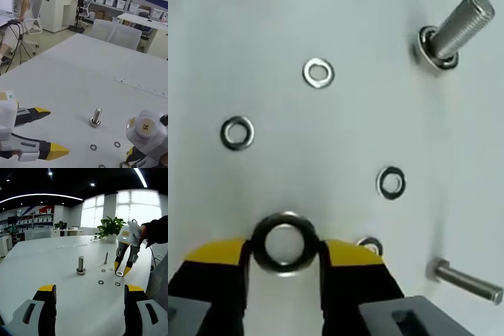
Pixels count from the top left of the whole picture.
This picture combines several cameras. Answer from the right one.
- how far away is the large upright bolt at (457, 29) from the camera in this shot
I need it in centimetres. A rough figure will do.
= 12
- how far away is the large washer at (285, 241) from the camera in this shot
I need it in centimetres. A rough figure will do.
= 13
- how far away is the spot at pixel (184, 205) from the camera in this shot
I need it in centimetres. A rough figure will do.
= 12
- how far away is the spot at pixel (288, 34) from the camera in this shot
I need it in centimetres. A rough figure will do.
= 14
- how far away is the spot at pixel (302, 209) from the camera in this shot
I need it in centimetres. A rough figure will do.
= 13
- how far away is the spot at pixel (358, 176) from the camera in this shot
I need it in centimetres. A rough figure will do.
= 14
